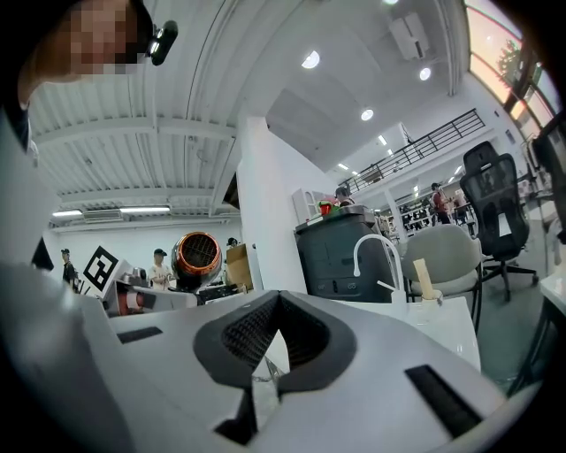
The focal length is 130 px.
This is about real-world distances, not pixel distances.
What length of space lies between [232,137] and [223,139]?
0.14m

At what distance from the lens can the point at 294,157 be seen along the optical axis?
304.8 cm

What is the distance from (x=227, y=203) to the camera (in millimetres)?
3483

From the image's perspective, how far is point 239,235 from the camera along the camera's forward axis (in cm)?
445.6

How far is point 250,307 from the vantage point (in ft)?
0.24

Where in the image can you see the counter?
(442,310)

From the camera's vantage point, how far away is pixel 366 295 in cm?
67.5

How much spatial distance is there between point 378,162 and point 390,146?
873mm

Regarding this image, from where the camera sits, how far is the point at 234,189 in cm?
310.6

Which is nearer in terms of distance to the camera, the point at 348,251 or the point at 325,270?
the point at 348,251

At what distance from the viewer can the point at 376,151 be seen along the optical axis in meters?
4.67

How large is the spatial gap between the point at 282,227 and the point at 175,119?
1.90 metres

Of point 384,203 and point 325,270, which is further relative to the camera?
point 384,203

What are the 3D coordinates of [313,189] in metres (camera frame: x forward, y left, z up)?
(2.943, -0.701, 0.777)

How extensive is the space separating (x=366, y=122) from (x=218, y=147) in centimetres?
542.0

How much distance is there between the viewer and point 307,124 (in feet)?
12.98

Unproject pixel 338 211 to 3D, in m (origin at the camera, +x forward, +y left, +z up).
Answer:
(0.788, -0.343, 0.080)

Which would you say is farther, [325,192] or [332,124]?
[332,124]
